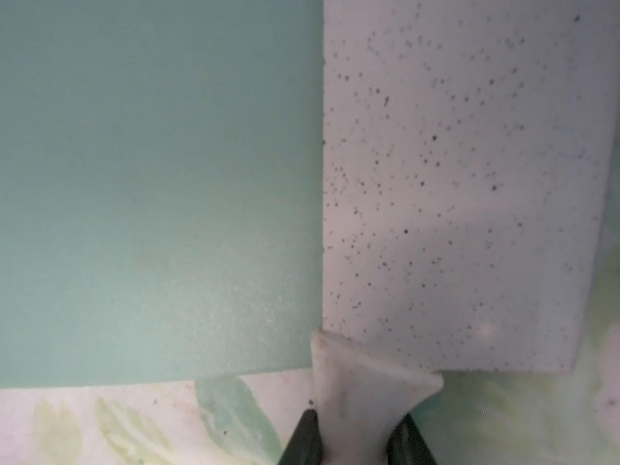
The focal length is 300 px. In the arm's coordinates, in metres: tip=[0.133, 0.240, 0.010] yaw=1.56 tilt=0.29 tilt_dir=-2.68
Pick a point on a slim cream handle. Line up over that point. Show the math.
Slim cream handle: at (351, 409)
Going straight down, the gripper lands at: (347, 417)
Offset right in the image ~ 0.003 m
Offset up in the image ~ 0.012 m
Image right, in the arm's axes = (cos(yaw), sin(yaw)) = (cos(1.56), sin(1.56)) = (0.011, 1.000)
Image up, in the arm's axes = (-sin(yaw), cos(yaw)) = (-1.000, 0.011)
Move = offset right * image right + offset up * image up = 0.003 * (0.011, 1.000) + 0.012 * (-1.000, 0.011) = (-0.012, 0.003) m
Target = tip + move = (0.133, 0.240) + (-0.012, 0.003) = (0.121, 0.243) m
Length of the move = sqrt((-0.012)**2 + 0.003**2) = 0.012 m
Already lined up (within 0.02 m)? 0.012 < 0.02, so yes
